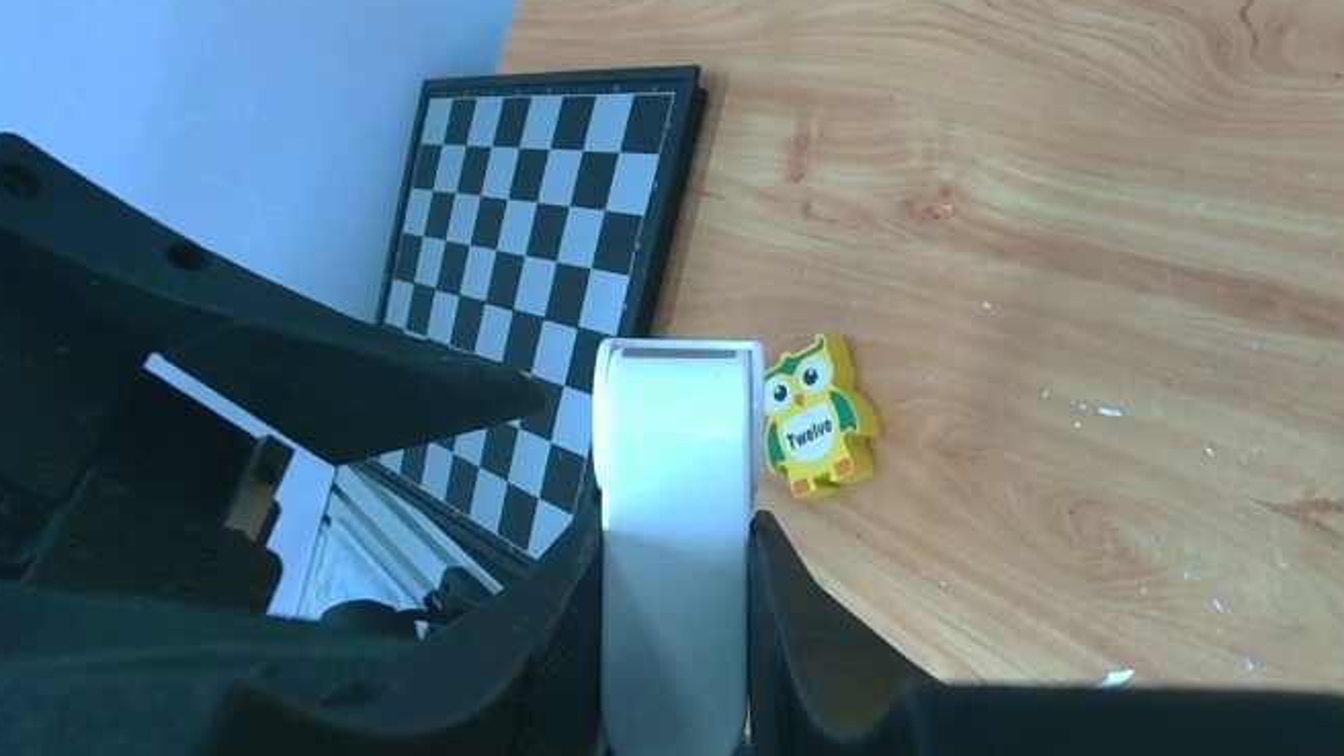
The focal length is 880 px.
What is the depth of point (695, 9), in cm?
52.5
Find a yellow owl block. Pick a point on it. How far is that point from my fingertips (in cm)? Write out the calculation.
Where the fingertips would meet: at (682, 527), depth ≈ 14.9 cm
Yellow owl block: at (824, 427), depth ≈ 40.9 cm
Forward = object depth − fingertip depth = 40.9 − 14.9 = 26.0 cm
Right of the fingertips ≈ 5.5 cm
Down from the fingertips ≈ -1.2 cm
Straight-line distance = √(forward² + right² + down²) = √(26.0² + 5.5² + (-1.2)²) = 26.6 cm
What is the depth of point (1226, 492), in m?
0.311
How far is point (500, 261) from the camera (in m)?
0.599
